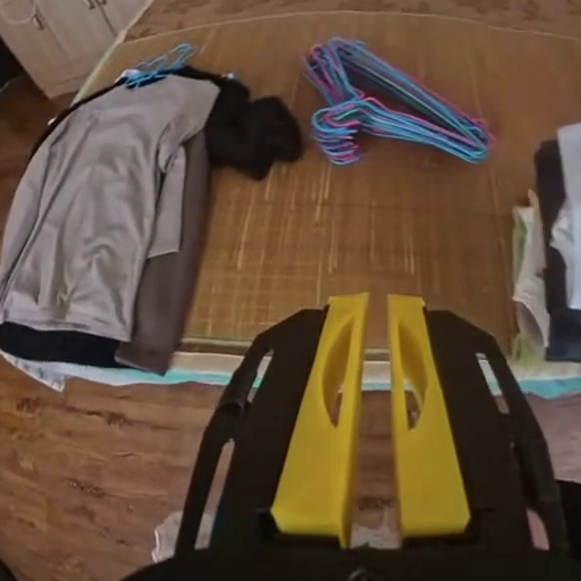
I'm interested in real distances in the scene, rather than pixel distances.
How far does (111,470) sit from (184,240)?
3.397ft

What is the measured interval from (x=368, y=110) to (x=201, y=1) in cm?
106.4

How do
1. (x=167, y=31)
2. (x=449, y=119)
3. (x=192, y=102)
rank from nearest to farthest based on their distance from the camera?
1. (x=449, y=119)
2. (x=192, y=102)
3. (x=167, y=31)

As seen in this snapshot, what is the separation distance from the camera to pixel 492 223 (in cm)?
66.2

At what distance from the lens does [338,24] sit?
976mm

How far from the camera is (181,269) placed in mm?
721

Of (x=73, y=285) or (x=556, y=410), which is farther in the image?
(x=556, y=410)

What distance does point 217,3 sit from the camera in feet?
3.82

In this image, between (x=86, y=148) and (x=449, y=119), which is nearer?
(x=449, y=119)

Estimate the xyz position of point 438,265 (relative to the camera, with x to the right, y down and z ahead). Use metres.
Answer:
(0.272, -0.048, 0.654)

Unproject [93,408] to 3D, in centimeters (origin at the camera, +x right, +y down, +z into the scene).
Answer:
(-79.0, 44.2, 135.6)

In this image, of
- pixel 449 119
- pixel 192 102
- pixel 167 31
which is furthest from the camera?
pixel 167 31

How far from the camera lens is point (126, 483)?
1.24m

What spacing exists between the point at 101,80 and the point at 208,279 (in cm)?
93.8

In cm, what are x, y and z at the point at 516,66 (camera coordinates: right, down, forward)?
(59.5, -64.2, 80.4)

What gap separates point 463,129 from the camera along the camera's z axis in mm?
629

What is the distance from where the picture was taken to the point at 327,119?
2.142 ft

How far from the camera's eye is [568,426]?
0.94 m

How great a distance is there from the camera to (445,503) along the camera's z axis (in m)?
0.06

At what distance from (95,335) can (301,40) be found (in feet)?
3.08

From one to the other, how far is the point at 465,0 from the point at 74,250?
1.38 m

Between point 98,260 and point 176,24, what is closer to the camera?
point 98,260

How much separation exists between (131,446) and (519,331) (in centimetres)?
131.2
